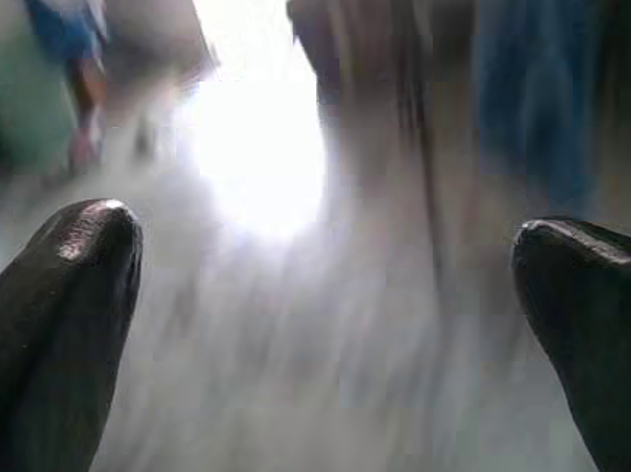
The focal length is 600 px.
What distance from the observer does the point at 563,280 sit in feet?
0.29

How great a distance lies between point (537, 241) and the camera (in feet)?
0.30

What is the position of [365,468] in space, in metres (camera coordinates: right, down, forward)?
(0.082, 0.384, 1.012)

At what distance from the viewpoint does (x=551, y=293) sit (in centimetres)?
9.3

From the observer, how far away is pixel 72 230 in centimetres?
8.0

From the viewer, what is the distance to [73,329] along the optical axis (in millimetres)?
69

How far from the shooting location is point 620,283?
77 mm

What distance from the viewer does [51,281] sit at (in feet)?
0.23

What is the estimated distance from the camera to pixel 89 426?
7.6 centimetres

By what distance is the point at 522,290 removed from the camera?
0.343ft

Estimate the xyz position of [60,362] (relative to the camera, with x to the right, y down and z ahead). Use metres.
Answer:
(-0.029, 0.014, 0.067)
